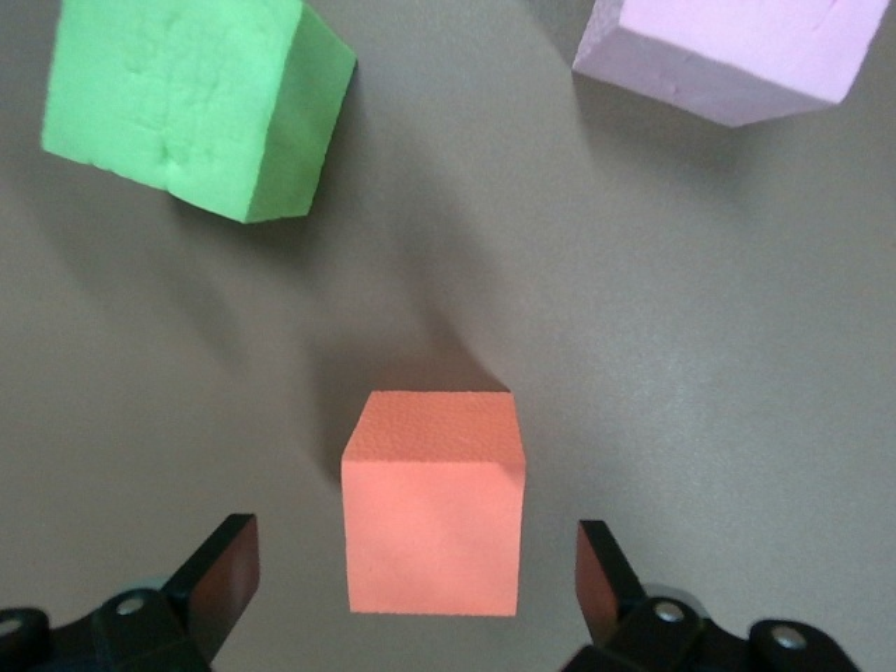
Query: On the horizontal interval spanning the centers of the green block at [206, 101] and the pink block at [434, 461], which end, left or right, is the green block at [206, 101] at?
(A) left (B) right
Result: A
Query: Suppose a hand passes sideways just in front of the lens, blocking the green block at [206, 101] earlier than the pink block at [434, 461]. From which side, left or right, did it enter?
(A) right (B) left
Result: B
